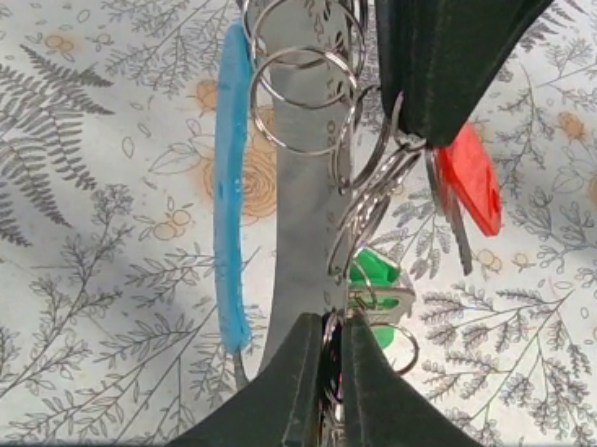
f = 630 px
Weighing point x=584, y=265 against point x=26, y=345 for camera distance, the nearer is point x=26, y=345.
Weighing point x=217, y=386 against point x=347, y=230 for camera distance, the nearer is point x=347, y=230.
Weighing point x=506, y=8 against point x=204, y=21 for camera distance, the nearer is point x=506, y=8.
The camera is separated from point x=176, y=132 by 12.7 inches.
